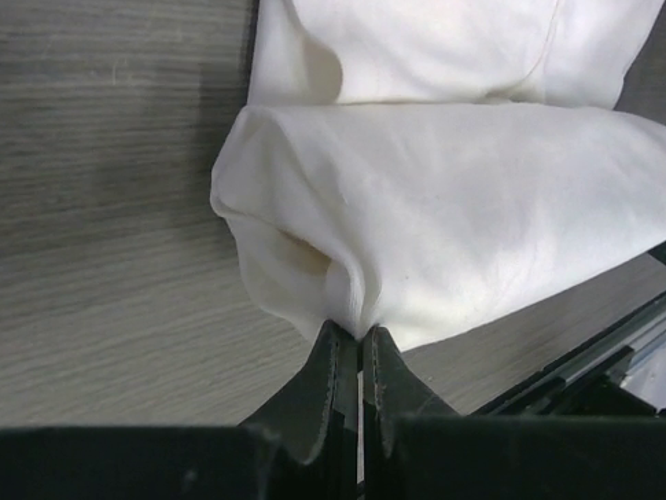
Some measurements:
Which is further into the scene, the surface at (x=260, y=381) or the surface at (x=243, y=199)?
surface at (x=260, y=381)
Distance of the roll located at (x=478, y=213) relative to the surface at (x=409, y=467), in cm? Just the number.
14.7
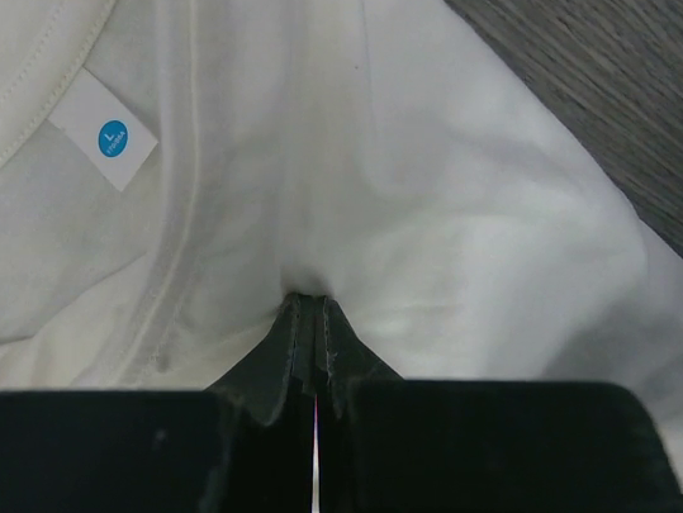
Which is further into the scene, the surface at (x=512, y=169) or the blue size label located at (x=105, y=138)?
surface at (x=512, y=169)
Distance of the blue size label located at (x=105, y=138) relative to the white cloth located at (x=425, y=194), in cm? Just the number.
8.4
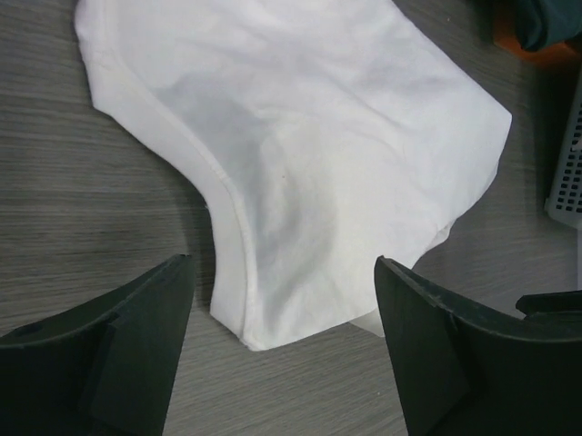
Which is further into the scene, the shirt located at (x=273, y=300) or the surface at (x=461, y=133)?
surface at (x=461, y=133)
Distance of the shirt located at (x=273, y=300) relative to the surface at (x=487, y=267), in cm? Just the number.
33.7
